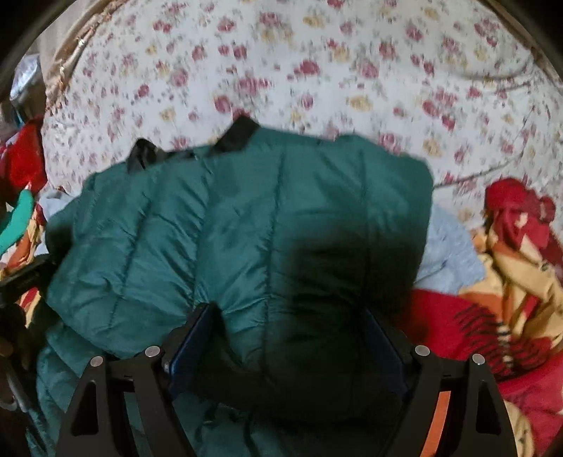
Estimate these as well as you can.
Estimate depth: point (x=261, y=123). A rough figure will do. 22 cm
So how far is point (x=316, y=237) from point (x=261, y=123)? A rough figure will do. 18 cm
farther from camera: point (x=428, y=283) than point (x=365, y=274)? yep
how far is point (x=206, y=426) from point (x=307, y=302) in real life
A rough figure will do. 10 cm
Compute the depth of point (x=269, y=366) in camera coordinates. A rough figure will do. 9 cm
